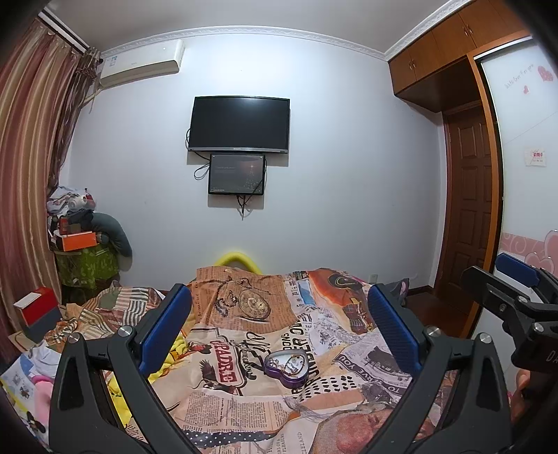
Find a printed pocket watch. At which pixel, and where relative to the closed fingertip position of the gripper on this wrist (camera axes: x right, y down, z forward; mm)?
(254, 303), offset (-96, 259, 638)

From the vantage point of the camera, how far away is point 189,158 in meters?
1.467

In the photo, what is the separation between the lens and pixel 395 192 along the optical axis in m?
1.750

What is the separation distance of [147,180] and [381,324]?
177.5 centimetres

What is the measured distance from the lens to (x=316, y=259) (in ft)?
5.631

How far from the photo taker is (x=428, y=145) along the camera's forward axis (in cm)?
174.9

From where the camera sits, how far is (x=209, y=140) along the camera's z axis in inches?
55.15

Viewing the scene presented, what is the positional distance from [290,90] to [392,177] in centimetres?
116.5

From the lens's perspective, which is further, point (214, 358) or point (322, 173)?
point (322, 173)

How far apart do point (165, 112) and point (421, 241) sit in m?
2.674

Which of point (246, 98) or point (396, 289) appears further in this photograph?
point (396, 289)

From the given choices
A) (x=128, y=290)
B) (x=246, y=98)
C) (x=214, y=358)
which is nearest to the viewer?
(x=214, y=358)

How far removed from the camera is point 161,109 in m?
1.369

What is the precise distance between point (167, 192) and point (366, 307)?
1515mm

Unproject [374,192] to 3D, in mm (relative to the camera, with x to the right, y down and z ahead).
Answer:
(819, -285, 1716)

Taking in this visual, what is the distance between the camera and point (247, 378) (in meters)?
0.378

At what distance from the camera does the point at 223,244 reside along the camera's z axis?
5.217 ft

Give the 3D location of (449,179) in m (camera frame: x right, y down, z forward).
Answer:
(1.779, -0.481, 1.696)
